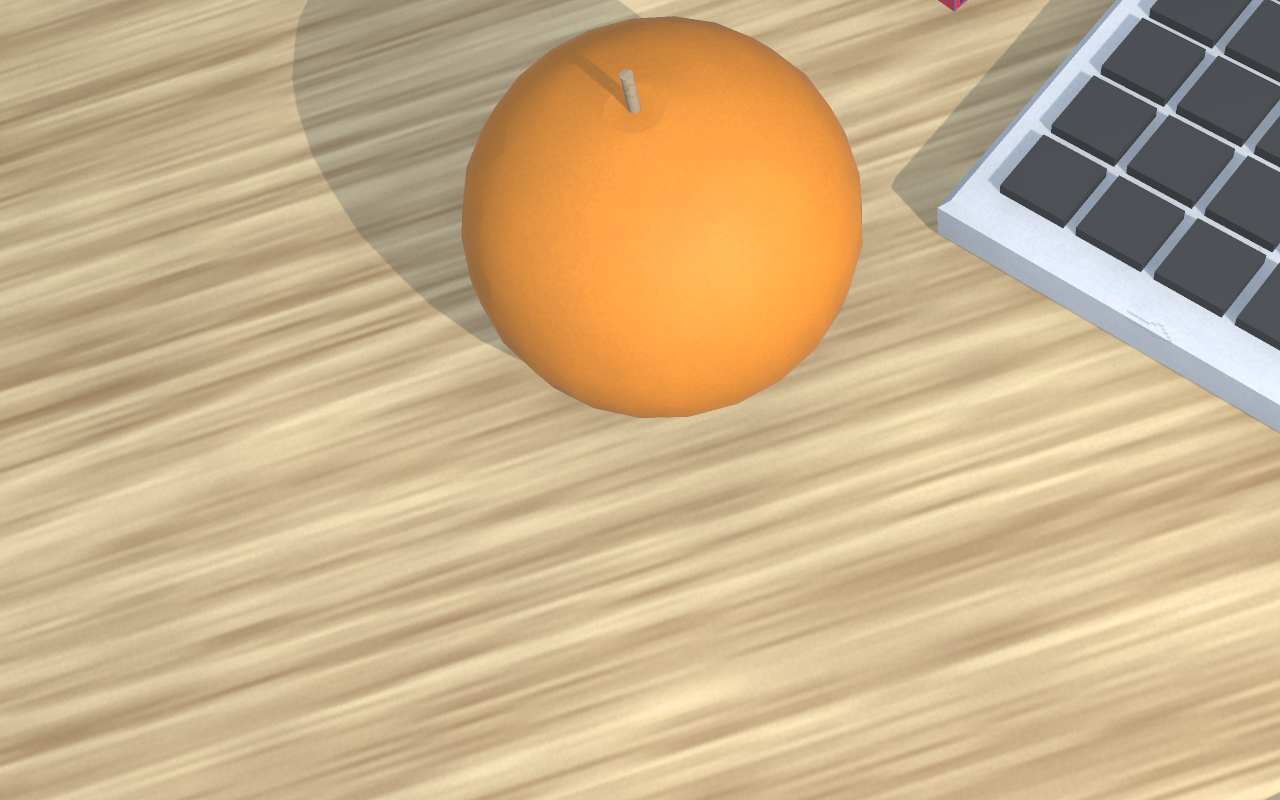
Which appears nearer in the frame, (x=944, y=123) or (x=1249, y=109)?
(x=1249, y=109)

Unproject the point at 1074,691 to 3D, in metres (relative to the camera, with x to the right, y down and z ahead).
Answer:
(0.084, 0.057, 0.366)

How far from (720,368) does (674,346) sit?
0.46 inches

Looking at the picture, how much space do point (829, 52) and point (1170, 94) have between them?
0.268 feet

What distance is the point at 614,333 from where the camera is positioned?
13.97 inches

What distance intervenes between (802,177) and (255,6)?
188 mm

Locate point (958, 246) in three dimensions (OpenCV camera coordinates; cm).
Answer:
(7.0, -3.4, 41.7)

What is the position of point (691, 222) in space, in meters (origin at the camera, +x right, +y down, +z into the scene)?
(0.009, -0.033, 0.347)

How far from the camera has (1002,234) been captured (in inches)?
15.79

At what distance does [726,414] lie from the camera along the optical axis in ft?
1.331

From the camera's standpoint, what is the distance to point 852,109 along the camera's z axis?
1.438ft

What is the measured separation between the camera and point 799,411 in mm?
403

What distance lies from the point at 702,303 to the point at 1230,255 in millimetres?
116

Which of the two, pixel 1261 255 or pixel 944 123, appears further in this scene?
pixel 944 123

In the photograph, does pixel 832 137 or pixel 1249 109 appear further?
pixel 1249 109

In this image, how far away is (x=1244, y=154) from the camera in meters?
0.401

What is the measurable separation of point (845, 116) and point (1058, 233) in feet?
0.211

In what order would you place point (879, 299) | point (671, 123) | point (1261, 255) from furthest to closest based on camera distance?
point (879, 299)
point (1261, 255)
point (671, 123)

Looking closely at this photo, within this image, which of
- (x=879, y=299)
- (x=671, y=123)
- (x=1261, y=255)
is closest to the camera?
(x=671, y=123)

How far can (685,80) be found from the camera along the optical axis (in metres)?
0.356

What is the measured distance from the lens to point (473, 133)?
45.1 centimetres

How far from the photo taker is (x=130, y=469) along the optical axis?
42.1 cm

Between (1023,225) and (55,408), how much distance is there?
0.221 m
